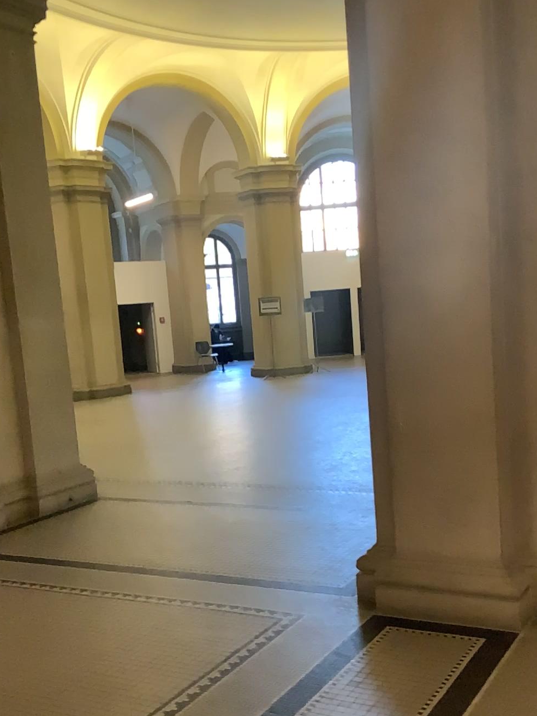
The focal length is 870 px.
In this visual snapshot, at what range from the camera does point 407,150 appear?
4.12 meters

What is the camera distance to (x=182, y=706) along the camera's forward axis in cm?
339

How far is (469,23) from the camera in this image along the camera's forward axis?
3.99 meters

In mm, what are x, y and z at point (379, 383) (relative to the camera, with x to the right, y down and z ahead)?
(546, 126, 4296)

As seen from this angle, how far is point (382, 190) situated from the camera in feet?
13.7

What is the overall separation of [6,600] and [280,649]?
1.82 metres

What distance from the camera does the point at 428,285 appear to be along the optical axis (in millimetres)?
4145

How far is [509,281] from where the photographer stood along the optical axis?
4059 mm

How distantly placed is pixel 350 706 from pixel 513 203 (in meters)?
2.33

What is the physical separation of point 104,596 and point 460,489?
82.2 inches

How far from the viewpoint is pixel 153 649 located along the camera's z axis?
13.2ft

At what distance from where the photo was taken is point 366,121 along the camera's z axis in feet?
13.8

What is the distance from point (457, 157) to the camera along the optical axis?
4.02 meters

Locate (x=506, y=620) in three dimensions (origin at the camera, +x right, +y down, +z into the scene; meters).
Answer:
(1.10, 1.21, 3.94)

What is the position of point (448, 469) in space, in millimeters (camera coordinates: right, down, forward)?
(867, 536, 4163)

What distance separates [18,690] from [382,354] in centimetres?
227
